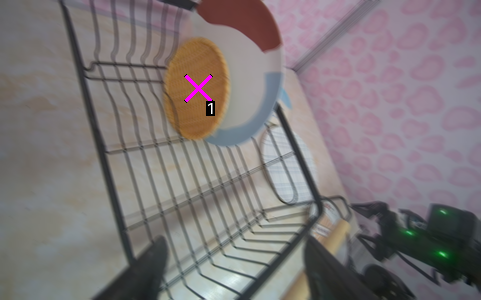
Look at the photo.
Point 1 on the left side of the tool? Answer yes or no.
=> yes
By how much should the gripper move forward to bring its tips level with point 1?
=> about 29.2 centimeters
